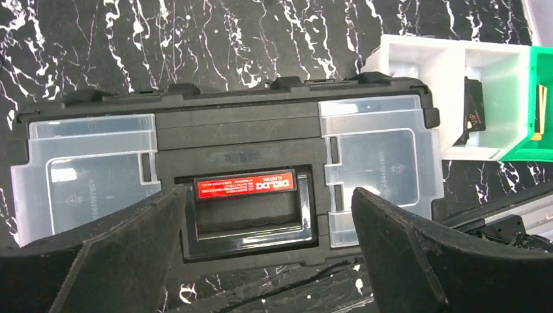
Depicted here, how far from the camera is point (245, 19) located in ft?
1.509

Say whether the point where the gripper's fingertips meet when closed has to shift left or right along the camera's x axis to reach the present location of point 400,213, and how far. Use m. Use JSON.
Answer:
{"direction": "right", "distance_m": 0.051}

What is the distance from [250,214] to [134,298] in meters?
0.172

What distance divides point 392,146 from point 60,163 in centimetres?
30.0

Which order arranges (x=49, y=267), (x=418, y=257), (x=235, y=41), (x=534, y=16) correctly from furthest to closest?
(x=534, y=16) > (x=235, y=41) > (x=418, y=257) > (x=49, y=267)

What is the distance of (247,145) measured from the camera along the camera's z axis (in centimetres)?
25.6

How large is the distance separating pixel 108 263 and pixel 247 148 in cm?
18.0

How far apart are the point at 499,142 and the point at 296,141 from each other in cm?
41.7

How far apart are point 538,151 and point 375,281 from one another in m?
0.549

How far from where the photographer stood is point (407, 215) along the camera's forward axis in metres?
0.103

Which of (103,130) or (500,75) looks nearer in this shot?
(103,130)

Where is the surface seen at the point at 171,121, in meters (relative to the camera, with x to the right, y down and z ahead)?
(-0.087, -0.033, 0.247)

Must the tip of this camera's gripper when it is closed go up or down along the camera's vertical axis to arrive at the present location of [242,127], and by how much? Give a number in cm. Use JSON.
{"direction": "up", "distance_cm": 4.6}

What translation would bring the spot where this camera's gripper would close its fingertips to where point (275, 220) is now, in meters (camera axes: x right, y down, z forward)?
(0.006, 0.041, 0.121)

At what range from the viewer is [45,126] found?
0.236 meters

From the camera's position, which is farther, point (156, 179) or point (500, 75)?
point (500, 75)

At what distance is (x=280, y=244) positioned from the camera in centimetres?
26.4

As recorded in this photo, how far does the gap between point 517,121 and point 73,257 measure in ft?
1.904

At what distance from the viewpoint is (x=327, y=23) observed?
476mm

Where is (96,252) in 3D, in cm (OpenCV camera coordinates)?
(-4.8, 2.6, 7.6)

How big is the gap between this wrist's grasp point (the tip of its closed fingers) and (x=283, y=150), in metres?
0.114

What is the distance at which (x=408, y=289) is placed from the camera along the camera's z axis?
0.090m

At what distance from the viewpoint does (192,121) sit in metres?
0.249

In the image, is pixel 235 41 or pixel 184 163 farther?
pixel 235 41

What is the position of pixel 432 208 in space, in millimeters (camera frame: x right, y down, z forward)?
(159, 49, 277)

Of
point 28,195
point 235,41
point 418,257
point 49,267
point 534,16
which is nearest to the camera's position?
point 49,267

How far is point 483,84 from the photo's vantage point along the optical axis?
1.638 ft
